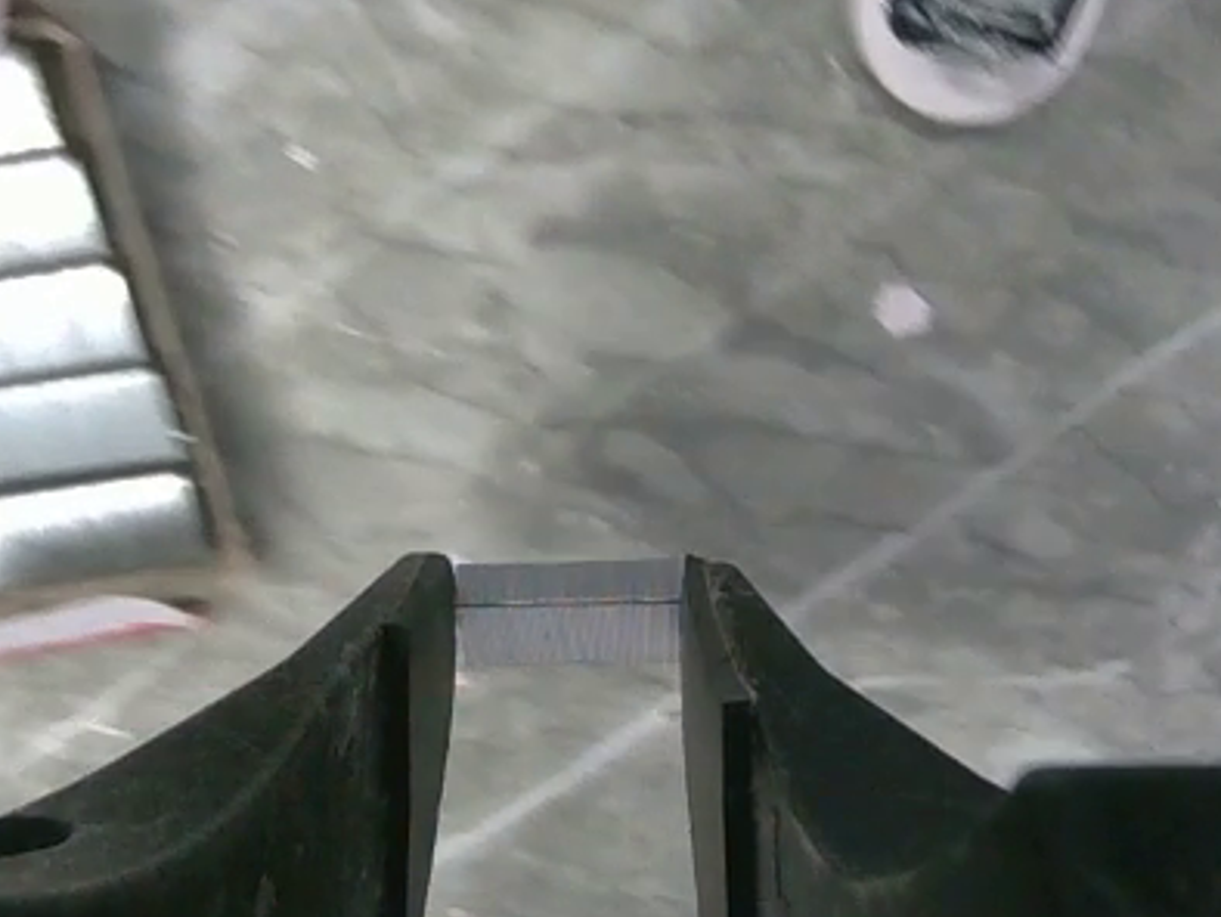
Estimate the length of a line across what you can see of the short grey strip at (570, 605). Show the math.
True size ≈ 1.2 cm
Opposite edges: (569, 565), (573, 664)
Size in pixels = √((573 − 569)² + (664 − 565)²) = 99 px
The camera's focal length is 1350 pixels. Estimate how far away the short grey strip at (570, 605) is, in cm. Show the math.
Distance = focal length × true size ÷ size in pixels = 1350 × 1.2 ÷ 99 = 16.4 cm
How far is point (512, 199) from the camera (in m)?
0.162
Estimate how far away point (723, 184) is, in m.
0.163
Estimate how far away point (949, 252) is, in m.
0.167
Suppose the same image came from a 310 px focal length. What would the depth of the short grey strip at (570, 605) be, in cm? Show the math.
Distance = focal length × true size ÷ size in pixels = 310 × 1.2 ÷ 99 = 3.8 cm
